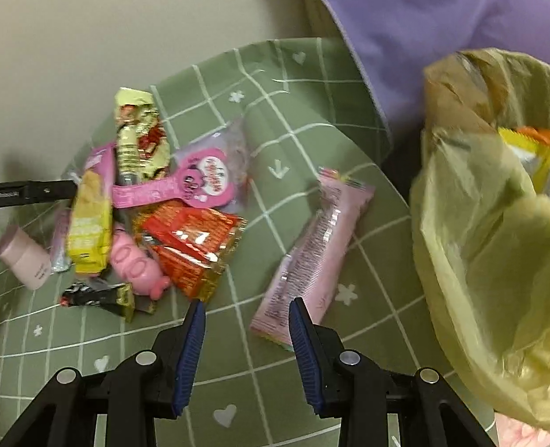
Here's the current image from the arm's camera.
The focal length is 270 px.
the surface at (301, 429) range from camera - 12.0 cm.
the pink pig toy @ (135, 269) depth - 18.6 cm.
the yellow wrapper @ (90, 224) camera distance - 19.5 cm.
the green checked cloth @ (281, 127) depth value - 20.8 cm.
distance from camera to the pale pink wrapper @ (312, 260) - 15.2 cm.
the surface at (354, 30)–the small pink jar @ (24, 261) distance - 39.8 cm.
